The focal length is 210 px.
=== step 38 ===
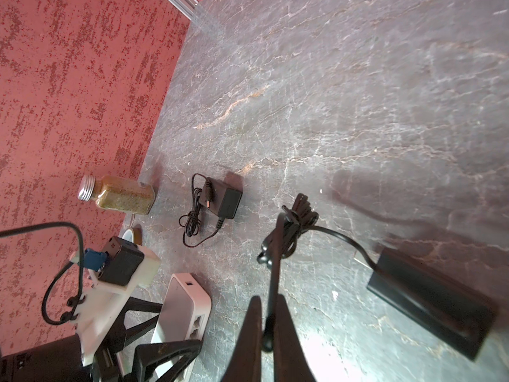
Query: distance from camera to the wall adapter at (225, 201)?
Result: 9.9 inches
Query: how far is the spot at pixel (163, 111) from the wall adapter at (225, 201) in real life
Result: 15.5 inches
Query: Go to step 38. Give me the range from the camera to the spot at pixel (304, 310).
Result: 7.1 inches
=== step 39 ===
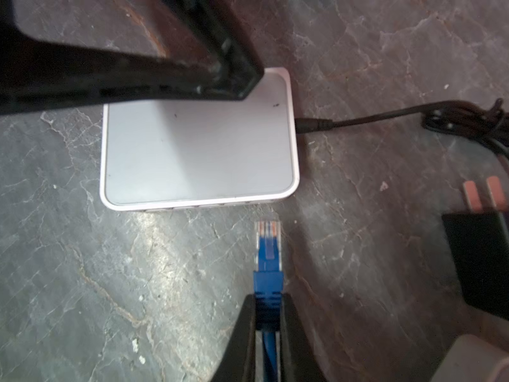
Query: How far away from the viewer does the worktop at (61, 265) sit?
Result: 5.2 inches
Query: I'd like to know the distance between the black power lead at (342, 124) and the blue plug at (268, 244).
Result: 3.4 inches
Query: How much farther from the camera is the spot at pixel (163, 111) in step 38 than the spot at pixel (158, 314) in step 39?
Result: 16.1 inches
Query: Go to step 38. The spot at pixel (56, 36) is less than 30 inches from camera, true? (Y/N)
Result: Y
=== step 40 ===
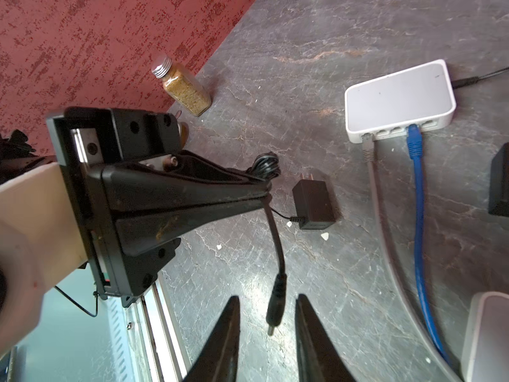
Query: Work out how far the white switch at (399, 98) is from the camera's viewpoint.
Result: 9.2 inches
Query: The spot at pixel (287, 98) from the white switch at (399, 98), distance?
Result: 6.7 inches
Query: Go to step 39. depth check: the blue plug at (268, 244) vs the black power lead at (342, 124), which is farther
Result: the black power lead
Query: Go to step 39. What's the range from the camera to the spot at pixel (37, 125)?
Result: 5.7 inches
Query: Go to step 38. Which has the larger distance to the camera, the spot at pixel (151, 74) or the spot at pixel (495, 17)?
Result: the spot at pixel (151, 74)
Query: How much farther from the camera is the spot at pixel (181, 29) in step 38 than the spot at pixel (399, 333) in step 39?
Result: 19.0 inches
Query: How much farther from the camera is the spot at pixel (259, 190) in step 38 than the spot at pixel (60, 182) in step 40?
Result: 5.3 inches
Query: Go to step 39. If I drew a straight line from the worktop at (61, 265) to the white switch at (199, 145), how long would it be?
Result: 4.2 inches
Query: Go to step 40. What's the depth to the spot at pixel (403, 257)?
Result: 8.0 inches
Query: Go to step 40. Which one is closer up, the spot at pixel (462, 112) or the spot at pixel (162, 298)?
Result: the spot at pixel (462, 112)
